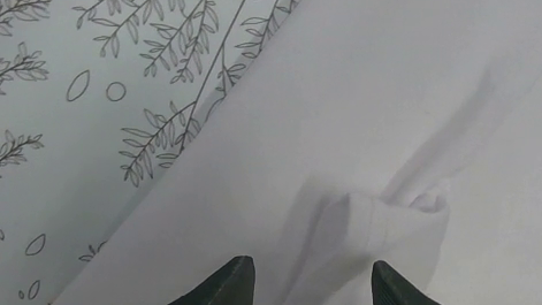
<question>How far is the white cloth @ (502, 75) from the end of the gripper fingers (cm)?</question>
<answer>11.6</answer>
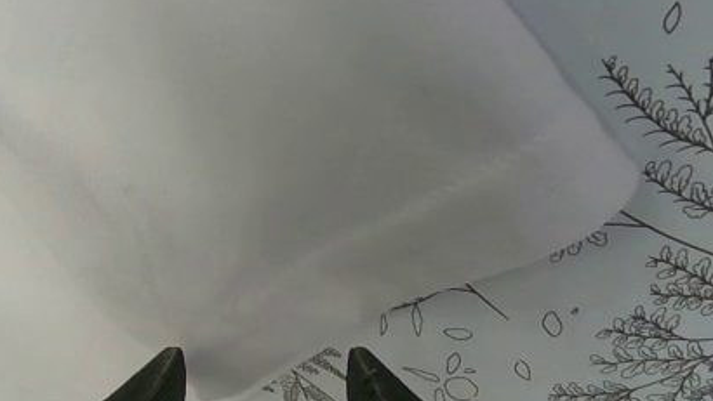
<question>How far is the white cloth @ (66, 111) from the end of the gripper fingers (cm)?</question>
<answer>7.1</answer>
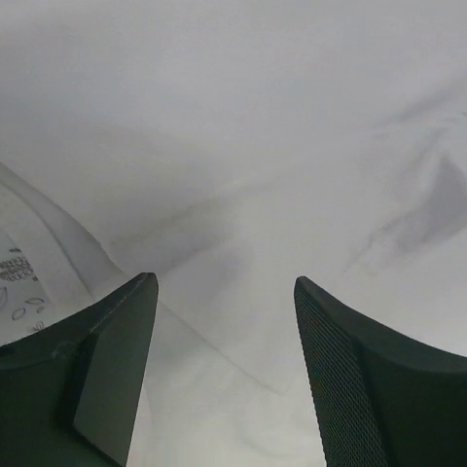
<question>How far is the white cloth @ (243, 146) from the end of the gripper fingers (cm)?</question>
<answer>6.3</answer>
